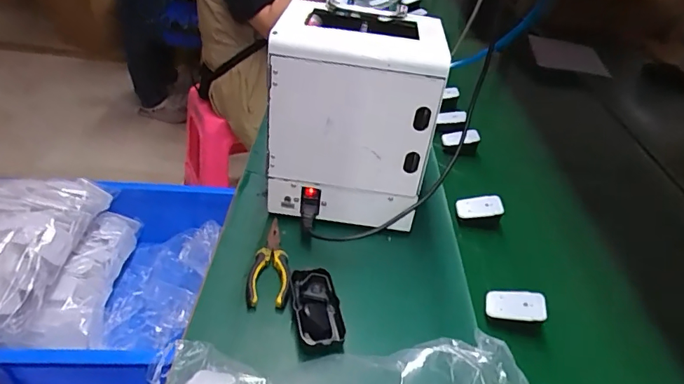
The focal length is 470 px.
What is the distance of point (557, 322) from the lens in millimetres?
1236

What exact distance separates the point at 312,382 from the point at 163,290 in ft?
1.555

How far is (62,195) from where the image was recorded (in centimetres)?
78.4

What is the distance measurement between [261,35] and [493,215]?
82.2 centimetres

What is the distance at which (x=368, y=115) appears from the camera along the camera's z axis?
57.4 centimetres

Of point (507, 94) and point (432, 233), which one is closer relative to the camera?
point (432, 233)

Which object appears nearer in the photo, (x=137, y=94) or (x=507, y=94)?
(x=507, y=94)

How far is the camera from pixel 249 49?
127.5cm

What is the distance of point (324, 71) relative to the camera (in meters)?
0.546

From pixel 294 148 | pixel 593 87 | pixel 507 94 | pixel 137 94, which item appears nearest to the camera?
pixel 294 148

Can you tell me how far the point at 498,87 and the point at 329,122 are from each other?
104.6 cm

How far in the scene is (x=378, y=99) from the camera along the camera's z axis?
22.05 inches

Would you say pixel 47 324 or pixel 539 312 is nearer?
pixel 539 312

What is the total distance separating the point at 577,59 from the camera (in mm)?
1334

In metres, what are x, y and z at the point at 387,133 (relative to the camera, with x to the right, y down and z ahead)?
(0.058, -0.074, 0.589)

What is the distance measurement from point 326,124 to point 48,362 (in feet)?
1.573

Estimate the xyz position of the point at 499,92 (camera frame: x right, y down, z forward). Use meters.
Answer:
(0.497, -0.316, 1.479)

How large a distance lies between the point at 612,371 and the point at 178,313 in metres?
1.049

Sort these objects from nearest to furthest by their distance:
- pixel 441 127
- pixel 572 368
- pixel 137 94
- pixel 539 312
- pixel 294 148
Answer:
pixel 539 312
pixel 294 148
pixel 441 127
pixel 572 368
pixel 137 94

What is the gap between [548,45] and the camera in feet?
4.684

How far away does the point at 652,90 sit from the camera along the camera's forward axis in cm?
126.2

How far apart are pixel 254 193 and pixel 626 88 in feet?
3.533

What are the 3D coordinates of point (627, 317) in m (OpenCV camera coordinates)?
(0.720, 0.317, 1.180)
